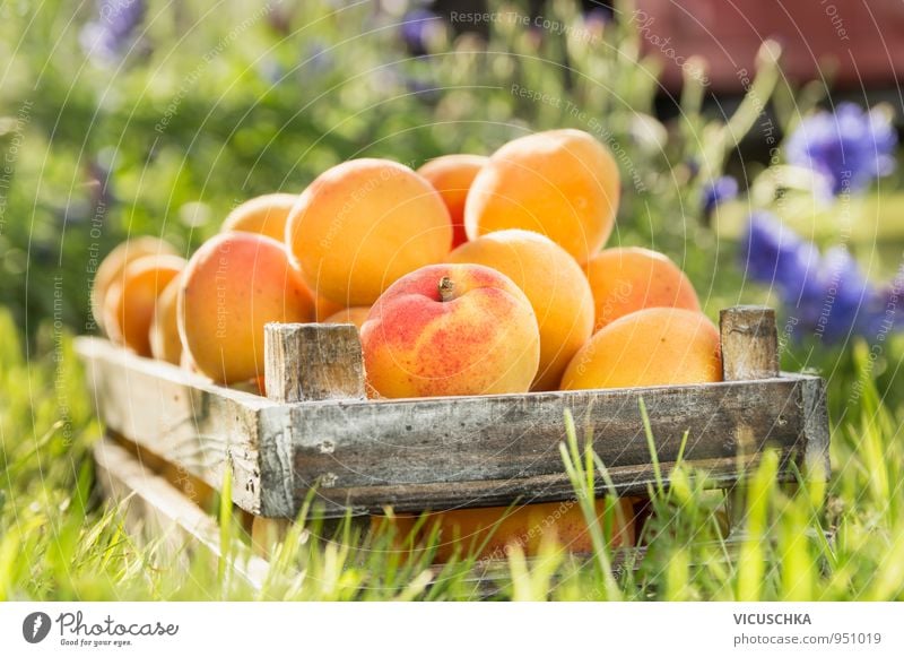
Q1. will need to grip the wooden crate corner post seen at [307, 381], how wide is it
1) 0.062 m
2) 0.031 m
3) 0.008 m
4) 0.016 m
A1. 2

Q2. So how long's the wooden crate corner post seen at [307, 381]?
1) 0.038 m
2) 0.139 m
3) 0.019 m
4) 0.072 m
A2. 4

Q3. What does the weathered wood slat seen at [528, 443] measure lengthwise?
1) 0.173 m
2) 0.276 m
A3. 1

Q4. Let me know the depth of the wooden crate.
1) 0.526 m
2) 1.039 m
A4. 1

